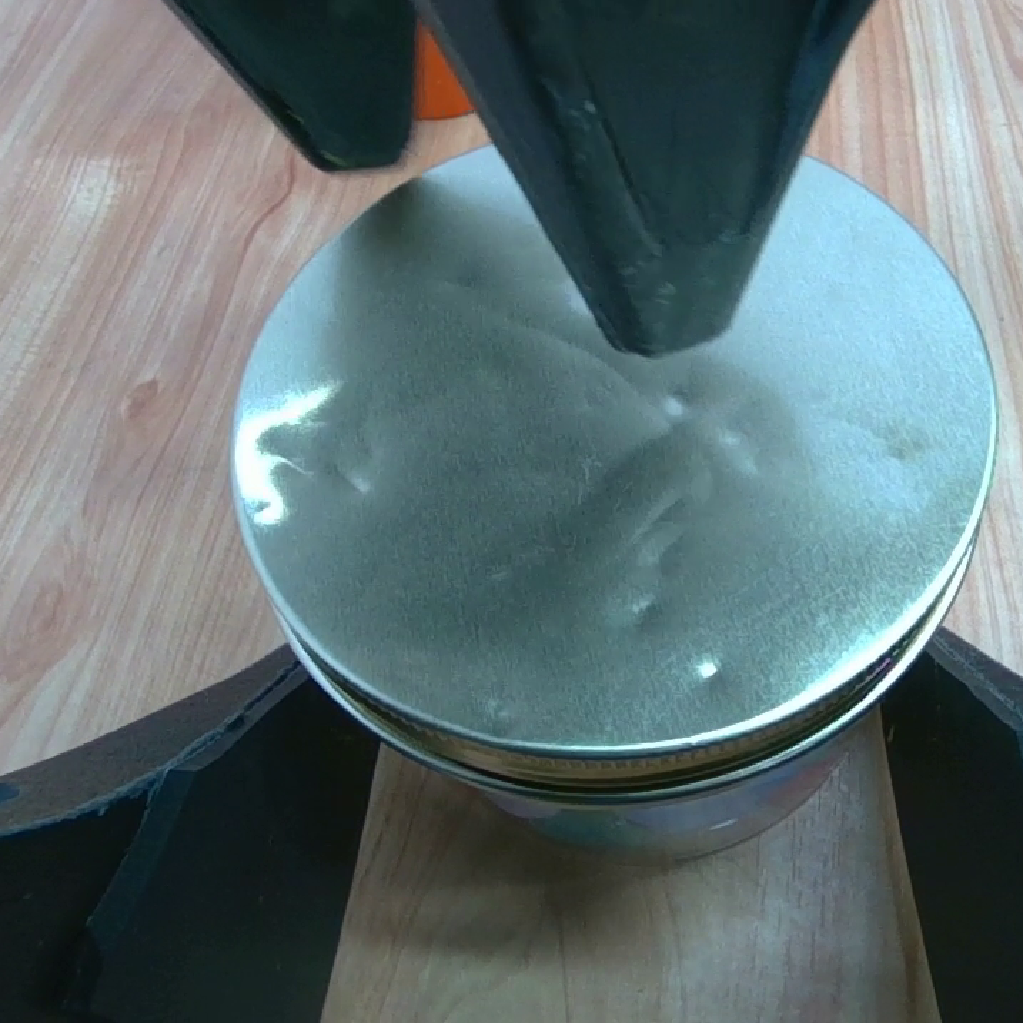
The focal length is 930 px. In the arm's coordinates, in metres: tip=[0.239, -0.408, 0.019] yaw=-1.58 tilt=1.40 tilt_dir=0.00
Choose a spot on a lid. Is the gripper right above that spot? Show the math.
Lid: at (615, 467)
Going straight down, the gripper lands at: (636, 636)
Offset right in the picture ≈ 0.002 m
Offset up in the picture ≈ -0.007 m (measured in the arm's xy plane; from this camera angle, the point appears above the landing spot)
Picture right, in the arm's axes = (cos(yaw), sin(yaw)) = (cos(-1.58), sin(-1.58)) = (-0.009, -1.000)
Picture up, in the arm's axes = (-sin(yaw), cos(yaw)) = (1.000, -0.009)
Move = offset right × picture right + offset up × picture up = 0.002 × (-0.009, -1.000) + (-0.007) × (1.000, -0.009) = (-0.007, -0.002) m
New position = tip + move = (0.239, -0.408) + (-0.007, -0.002) = (0.232, -0.410) m
Distance to move = √((-0.007)² + (-0.002)²) = 0.007 m
Lined up (within 0.02 m)? 0.007 < 0.02, so yes
